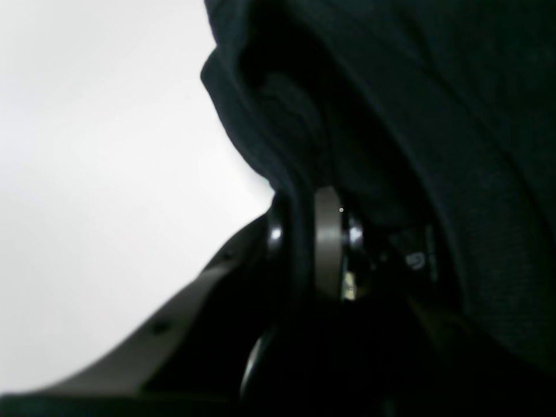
How far off is the spot at 33,130 from whoever took this picture (cm)? Roughly is fine. 16
Am I right that the spot at 64,291 is closer to the camera than the spot at 113,139, or not? No.
Please give distance of the spot at 33,209 from the spot at 113,139. [cm] Roughly is fine. 6
How much distance separates the camera from the spot at 87,255 (cm)? Roughly is fine. 15
What is the distance between the spot at 102,295 and the spot at 87,255, measured point to point (cm)? Roughly is fine. 2
What's the depth to the spot at 102,295 (cm)? Roughly is fine. 15
depth of the spot at 60,207
[cm] Roughly is fine. 16
Estimate the distance between the camera and the spot at 33,209. [cm] Roughly is fine. 16
